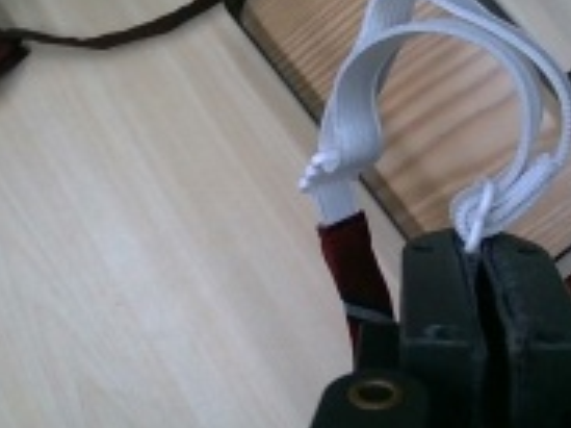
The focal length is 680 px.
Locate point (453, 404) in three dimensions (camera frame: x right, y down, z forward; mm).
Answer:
(19, 21, 73)

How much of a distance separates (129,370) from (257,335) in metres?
0.062

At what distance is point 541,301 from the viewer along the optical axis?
0.080 m

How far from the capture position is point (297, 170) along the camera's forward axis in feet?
1.084

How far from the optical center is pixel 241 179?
33.6cm

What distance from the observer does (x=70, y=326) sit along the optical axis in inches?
13.41

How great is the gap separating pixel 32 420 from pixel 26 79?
0.563 ft

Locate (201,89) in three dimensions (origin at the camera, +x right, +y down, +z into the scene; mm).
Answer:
(-40, -62, 353)

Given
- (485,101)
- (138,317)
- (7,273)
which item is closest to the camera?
(485,101)

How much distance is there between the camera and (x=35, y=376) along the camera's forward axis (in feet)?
1.112

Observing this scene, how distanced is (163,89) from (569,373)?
313 mm

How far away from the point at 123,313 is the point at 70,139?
95 millimetres

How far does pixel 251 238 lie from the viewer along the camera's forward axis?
328 mm

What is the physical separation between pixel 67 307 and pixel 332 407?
0.297 metres

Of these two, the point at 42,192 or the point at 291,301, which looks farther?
the point at 42,192

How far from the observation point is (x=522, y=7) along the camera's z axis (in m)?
0.321

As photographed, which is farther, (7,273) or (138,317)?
(7,273)

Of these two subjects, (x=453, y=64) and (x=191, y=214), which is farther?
(x=191, y=214)

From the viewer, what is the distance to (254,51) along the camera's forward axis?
0.351 meters

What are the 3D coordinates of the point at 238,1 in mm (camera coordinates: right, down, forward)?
(-21, -104, 343)

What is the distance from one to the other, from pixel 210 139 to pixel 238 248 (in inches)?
2.26

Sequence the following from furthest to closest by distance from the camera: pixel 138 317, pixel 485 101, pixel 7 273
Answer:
pixel 7 273, pixel 138 317, pixel 485 101

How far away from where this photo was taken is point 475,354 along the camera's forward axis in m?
0.073
